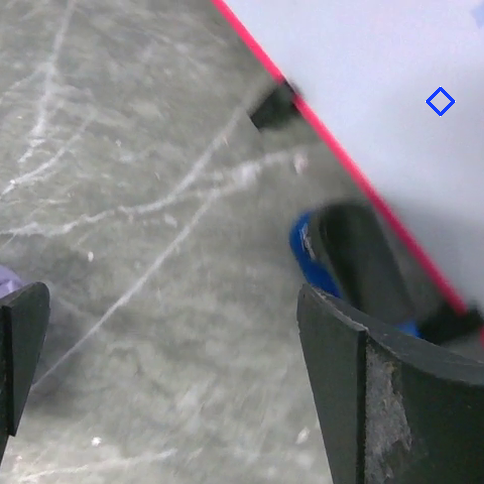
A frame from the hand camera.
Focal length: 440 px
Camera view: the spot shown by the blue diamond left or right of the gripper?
right
